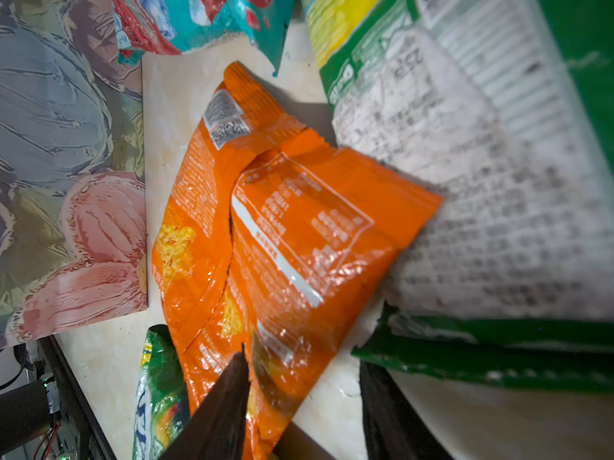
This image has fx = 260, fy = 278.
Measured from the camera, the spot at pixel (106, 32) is 174 mm away.
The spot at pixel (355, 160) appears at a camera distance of 73 mm.
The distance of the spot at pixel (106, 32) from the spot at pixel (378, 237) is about 236 mm.
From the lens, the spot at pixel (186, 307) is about 136 mm away.
